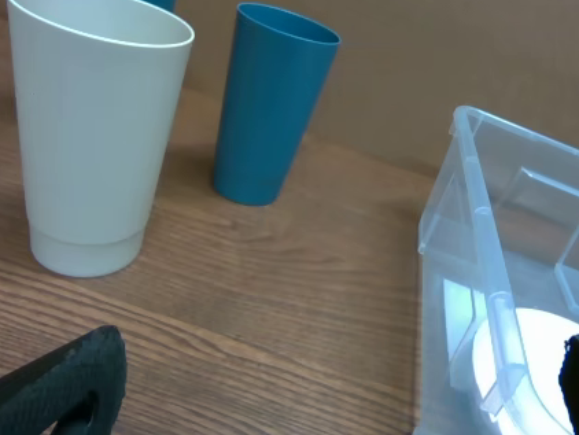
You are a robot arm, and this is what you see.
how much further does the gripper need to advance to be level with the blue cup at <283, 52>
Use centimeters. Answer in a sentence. That'd be 28.1cm.
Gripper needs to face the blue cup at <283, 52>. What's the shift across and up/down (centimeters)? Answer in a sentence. Move 4.9cm left and 1.8cm up to align with the blue cup at <283, 52>.
